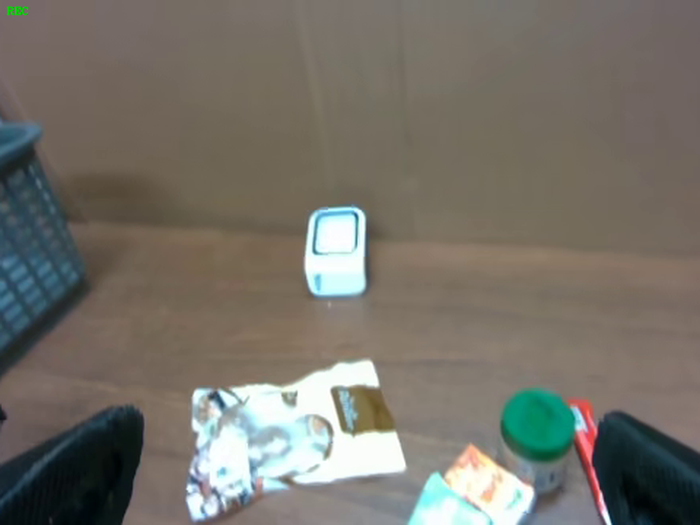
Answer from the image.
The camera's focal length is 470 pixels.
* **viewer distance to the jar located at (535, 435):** 0.421 metres
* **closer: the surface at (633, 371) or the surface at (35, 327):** the surface at (633, 371)
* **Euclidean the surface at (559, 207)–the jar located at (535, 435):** 0.398 metres
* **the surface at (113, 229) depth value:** 1.025 metres
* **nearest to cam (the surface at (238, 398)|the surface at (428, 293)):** the surface at (238, 398)
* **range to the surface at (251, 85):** 0.747 metres
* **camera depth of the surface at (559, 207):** 0.701 metres
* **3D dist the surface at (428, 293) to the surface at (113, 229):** 0.706 metres
